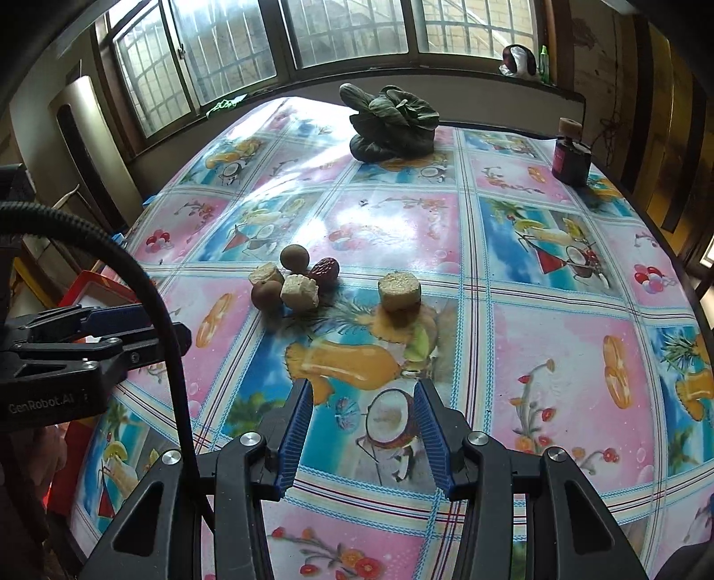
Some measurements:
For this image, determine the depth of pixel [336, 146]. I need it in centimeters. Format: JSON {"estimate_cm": 38.8}
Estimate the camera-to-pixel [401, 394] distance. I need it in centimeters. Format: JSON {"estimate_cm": 14.6}
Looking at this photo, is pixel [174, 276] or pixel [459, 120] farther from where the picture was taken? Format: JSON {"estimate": "pixel [459, 120]"}
